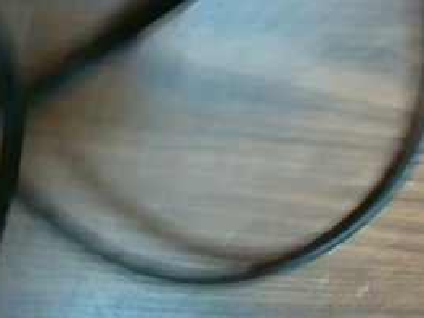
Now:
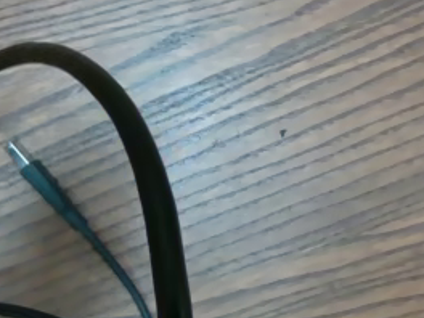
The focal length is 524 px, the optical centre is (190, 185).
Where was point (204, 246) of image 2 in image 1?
out of view
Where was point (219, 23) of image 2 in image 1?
out of view
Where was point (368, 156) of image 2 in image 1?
out of view
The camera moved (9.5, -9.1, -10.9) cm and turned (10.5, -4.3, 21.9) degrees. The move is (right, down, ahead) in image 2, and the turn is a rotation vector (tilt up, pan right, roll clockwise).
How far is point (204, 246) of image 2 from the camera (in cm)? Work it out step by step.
In image 1: out of view, so can't triangulate
Depth ≈ 25.3 cm
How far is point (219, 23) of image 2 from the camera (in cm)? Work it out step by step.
In image 1: out of view, so can't triangulate
Depth ≈ 25.3 cm
